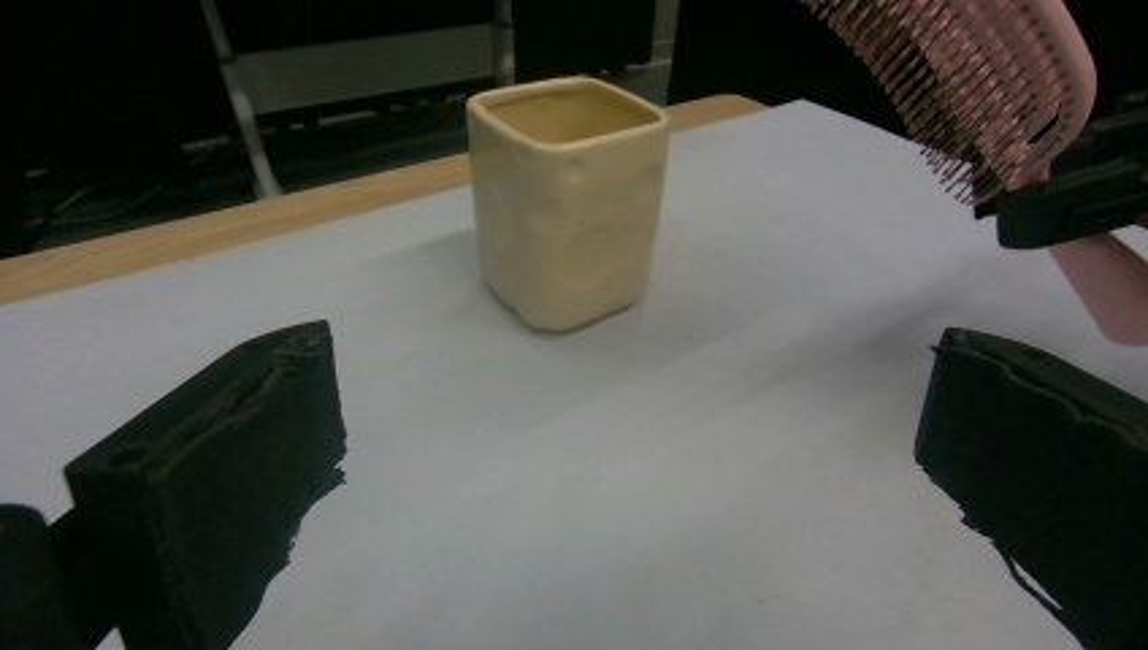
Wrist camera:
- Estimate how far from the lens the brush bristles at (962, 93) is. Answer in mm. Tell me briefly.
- The estimated depth of the brush bristles at (962, 93) from the camera is 187 mm.
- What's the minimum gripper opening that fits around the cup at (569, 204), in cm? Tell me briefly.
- The estimated width of the cup at (569, 204) is 9.8 cm.
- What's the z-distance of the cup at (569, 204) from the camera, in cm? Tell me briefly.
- In camera coordinates, the cup at (569, 204) has a depth of 27.0 cm.
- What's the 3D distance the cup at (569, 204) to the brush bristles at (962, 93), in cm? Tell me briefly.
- The cup at (569, 204) and the brush bristles at (962, 93) are 15.2 cm apart.
